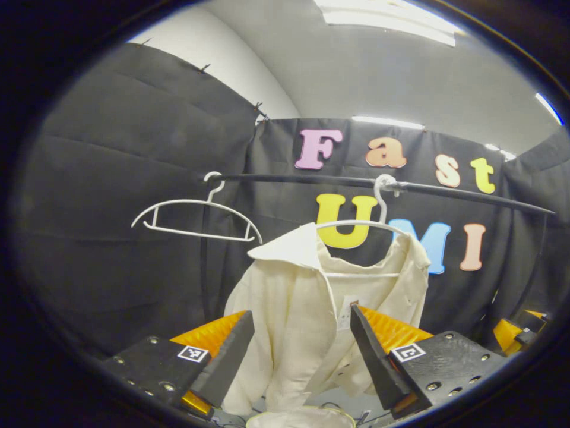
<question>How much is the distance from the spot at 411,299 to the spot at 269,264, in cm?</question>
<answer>28.2 cm</answer>
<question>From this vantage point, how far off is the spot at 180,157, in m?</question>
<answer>0.886 m</answer>
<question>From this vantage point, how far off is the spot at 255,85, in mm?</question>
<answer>1461 mm</answer>
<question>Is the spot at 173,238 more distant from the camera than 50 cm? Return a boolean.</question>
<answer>true</answer>
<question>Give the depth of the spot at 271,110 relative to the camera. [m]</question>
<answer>1.865 m</answer>
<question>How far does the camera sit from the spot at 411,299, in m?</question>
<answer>0.265 m</answer>
